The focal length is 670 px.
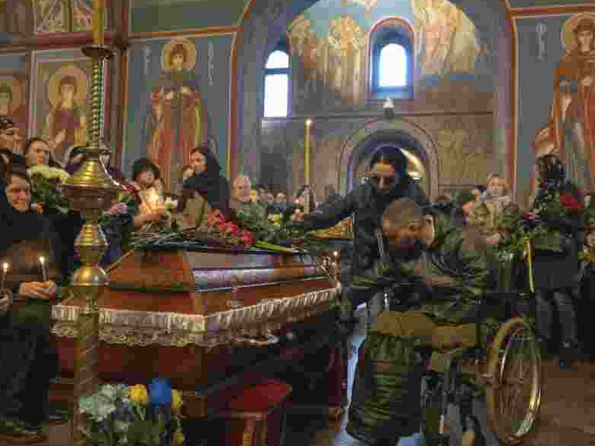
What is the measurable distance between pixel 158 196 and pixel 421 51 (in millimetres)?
15553

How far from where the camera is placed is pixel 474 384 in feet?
11.0

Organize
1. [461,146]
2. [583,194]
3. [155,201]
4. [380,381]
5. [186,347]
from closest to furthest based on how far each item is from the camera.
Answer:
[186,347]
[380,381]
[155,201]
[583,194]
[461,146]

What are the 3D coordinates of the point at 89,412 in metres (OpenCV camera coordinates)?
(-0.69, 0.63, 2.20)

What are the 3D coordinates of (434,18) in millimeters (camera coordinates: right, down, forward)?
(3837, -5740, 19021)

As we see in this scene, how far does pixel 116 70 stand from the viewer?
994 centimetres

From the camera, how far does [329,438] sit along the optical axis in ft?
12.3

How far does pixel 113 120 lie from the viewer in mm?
9901

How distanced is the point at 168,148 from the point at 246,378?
754cm

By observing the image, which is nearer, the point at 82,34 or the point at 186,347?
the point at 186,347

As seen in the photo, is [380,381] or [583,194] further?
[583,194]

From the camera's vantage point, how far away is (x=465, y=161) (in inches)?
747

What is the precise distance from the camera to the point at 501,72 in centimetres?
979

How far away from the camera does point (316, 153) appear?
19795 mm

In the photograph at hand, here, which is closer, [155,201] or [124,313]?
[124,313]

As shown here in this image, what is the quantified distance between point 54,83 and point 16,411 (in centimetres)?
770

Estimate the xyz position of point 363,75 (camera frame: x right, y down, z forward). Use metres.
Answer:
(1.92, -4.32, 19.76)

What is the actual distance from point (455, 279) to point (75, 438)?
2.03 metres

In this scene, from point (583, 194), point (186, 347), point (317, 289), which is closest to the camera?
point (186, 347)

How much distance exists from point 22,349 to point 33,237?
2.05 ft

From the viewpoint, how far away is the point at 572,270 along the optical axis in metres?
6.55

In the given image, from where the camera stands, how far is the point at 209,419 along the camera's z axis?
261cm

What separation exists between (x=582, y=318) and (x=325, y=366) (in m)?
4.23
